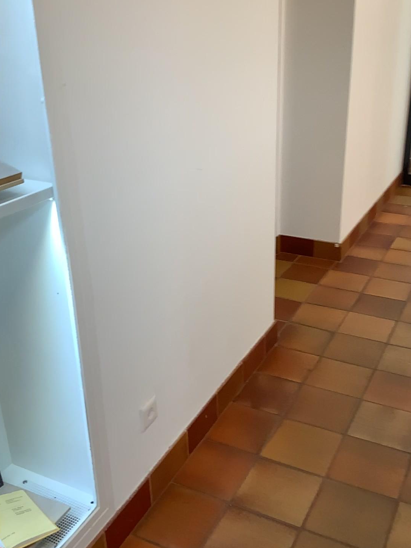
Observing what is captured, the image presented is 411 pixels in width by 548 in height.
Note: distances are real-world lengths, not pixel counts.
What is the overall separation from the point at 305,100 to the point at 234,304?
168 cm

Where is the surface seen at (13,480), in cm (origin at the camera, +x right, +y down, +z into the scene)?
(-60, 64, 193)

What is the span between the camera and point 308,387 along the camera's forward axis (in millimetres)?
2611

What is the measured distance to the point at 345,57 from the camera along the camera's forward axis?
3357 millimetres

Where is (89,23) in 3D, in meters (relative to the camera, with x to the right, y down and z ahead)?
(-0.27, -0.59, 1.40)

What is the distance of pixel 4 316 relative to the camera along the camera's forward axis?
5.74ft

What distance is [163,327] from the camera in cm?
196

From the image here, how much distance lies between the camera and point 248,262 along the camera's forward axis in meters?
2.50

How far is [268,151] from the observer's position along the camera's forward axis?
236 cm

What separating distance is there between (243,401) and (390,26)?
9.12ft

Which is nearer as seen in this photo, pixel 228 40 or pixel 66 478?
pixel 66 478

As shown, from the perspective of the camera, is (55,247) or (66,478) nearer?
(55,247)

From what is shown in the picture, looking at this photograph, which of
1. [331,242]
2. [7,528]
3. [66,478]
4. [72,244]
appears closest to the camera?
[72,244]

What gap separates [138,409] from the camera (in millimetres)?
1901

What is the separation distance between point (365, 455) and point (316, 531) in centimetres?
41

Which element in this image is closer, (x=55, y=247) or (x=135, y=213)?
(x=55, y=247)

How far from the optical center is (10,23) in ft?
4.40

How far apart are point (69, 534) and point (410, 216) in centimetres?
372

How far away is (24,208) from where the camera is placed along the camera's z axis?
1.43m

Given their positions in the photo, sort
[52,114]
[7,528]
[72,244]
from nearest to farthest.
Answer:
[52,114] < [72,244] < [7,528]

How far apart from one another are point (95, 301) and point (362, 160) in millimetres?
2947

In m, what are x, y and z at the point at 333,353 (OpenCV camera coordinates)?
(0.61, 0.37, 2.85)

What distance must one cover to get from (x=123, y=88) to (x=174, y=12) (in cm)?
34
